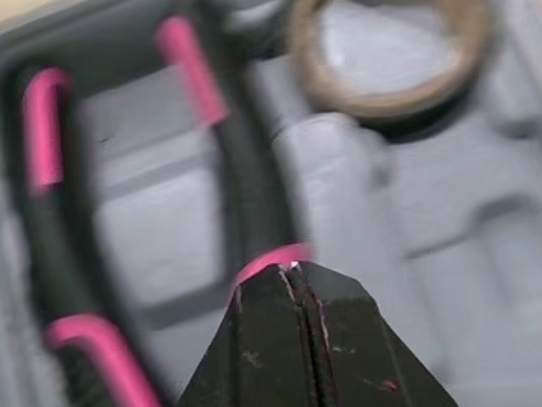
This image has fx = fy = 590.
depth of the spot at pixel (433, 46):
0.12 m.
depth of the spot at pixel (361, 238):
0.12 m.
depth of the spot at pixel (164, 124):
0.13 m.
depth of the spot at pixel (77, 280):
0.11 m.
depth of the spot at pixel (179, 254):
0.12 m.
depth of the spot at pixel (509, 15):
0.12 m.
